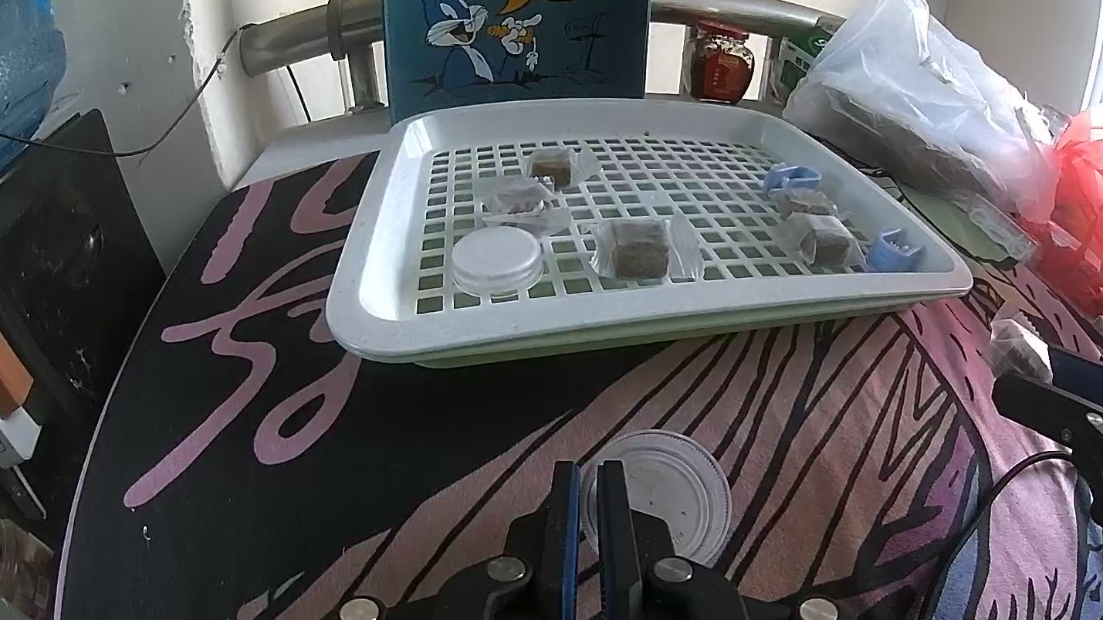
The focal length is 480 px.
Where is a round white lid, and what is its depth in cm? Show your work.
Position in the image: (492, 261)
Edge pixels: (451, 266), (542, 254)
Size in pixels = √((542 - 451)² + (266 - 254)²) = 92 px
Physical size ≈ 3.8 cm
Distance = focal length · physical size / size in pixels = 480 · 3.8 / 92 = 19.8 cm
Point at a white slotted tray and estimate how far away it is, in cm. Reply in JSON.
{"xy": [698, 160], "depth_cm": 31.3}
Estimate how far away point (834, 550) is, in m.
0.13
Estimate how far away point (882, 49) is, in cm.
33.5
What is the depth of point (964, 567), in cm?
11.9
